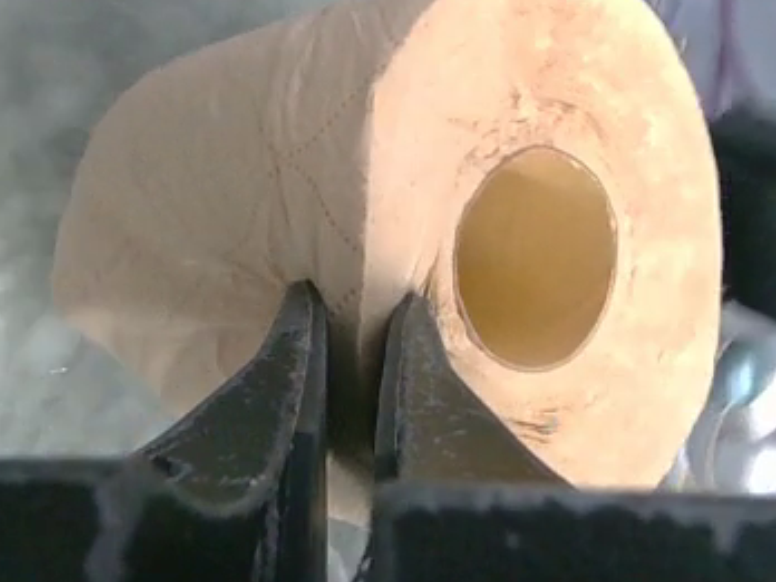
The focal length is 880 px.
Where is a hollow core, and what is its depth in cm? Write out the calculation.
Position in the image: (536, 241)
Edges: (536, 148), (536, 369)
Size in the image = 369 - 148 = 221 px
Real size ≈ 4.1 cm
Depth = focal length · real size / size in the image = 880 · 4.1 / 221 = 16.3 cm
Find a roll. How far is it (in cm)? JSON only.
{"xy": [478, 137], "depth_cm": 14.7}
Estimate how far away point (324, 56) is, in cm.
13.8
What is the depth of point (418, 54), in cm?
13.2
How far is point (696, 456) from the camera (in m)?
0.620
